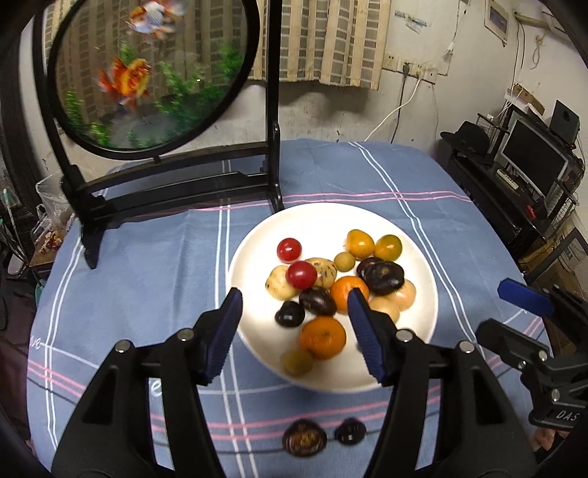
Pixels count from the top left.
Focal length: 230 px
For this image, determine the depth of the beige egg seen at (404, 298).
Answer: 234 mm.
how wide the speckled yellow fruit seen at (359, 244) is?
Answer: 42 mm.
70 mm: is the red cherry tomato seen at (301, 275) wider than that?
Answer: No.
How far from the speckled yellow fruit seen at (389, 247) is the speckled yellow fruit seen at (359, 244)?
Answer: 41 mm.
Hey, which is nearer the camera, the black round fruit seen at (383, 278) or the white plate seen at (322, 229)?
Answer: The black round fruit.
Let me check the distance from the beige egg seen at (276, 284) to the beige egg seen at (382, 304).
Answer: 115 mm.
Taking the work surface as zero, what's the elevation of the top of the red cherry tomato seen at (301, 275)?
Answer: 57 mm.
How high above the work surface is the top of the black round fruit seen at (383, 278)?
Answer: 48 mm.
